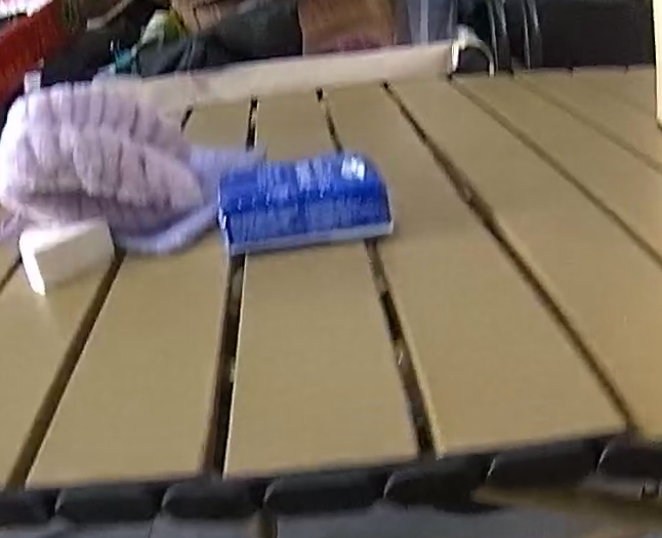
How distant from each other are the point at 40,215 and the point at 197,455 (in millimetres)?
192

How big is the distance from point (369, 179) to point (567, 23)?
0.627m

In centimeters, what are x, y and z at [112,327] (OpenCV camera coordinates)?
(-8.6, 2.3, 29.3)

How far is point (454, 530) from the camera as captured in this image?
844mm

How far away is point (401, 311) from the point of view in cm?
28.0

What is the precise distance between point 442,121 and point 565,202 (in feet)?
0.614

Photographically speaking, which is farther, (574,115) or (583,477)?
(574,115)

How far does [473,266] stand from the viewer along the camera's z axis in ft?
1.019

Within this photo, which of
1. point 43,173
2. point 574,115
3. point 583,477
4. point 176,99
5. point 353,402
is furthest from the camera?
point 176,99

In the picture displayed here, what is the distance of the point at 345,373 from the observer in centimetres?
24.3

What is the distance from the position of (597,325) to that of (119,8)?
0.960 m

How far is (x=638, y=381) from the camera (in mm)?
222

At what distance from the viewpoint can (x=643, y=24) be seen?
0.865m

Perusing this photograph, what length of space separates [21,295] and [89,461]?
0.155m

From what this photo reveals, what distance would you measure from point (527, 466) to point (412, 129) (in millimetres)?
362

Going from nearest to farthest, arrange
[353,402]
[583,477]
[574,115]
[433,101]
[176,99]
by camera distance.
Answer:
[583,477] → [353,402] → [574,115] → [433,101] → [176,99]

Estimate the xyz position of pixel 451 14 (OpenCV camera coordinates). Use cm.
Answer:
(14.3, -28.3, 81.7)

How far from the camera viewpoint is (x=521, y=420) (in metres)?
0.209

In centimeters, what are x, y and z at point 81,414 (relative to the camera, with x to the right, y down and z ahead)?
(-8.1, 4.7, 23.5)

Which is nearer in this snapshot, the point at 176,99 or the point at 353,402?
the point at 353,402

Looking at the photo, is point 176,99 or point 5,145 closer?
point 5,145

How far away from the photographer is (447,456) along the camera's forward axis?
0.645 feet

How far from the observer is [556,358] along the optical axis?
23.9cm
